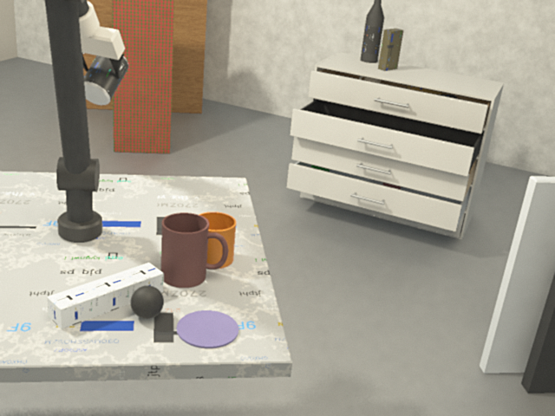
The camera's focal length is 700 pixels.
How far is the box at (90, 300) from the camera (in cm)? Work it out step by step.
Actual span ≈ 19.0 cm
Edges: (49, 315), (162, 276)
Apparent span = sqrt((162 - 49)^2 + (315 - 276)^2) = 120 px
Depth = focal length * actual span / apparent span = 700 * 19.0 / 120 = 110.8 cm
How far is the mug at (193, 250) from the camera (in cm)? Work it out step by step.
Actual span ≈ 12.6 cm
Edges: (193, 286), (195, 214)
Apparent span = sqrt((195 - 193)^2 + (286 - 214)^2) = 72 px
Depth = focal length * actual span / apparent span = 700 * 12.6 / 72 = 122.5 cm
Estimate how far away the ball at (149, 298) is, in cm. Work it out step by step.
Actual span ≈ 5.0 cm
Edges: (135, 313), (158, 290)
Apparent span = sqrt((158 - 135)^2 + (313 - 290)^2) = 33 px
Depth = focal length * actual span / apparent span = 700 * 5.0 / 33 = 106.1 cm
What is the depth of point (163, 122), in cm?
333.2
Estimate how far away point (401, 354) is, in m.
2.121
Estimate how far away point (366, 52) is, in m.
2.931
